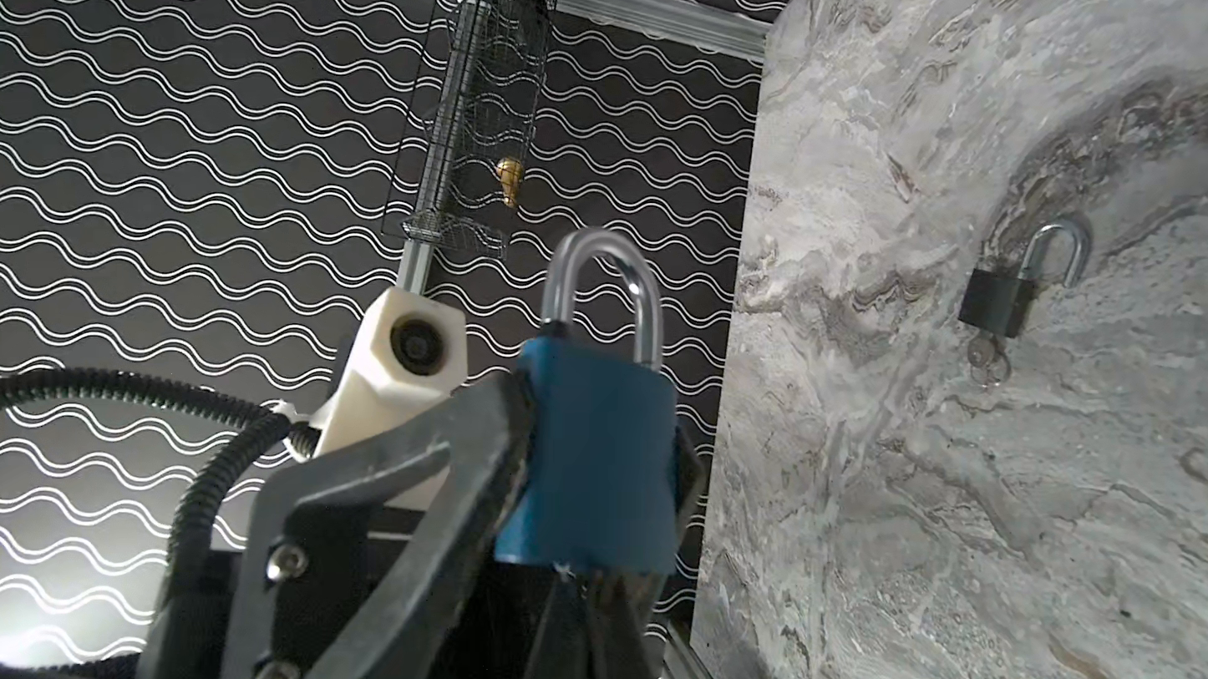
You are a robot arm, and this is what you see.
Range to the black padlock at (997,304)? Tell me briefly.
28.7cm.
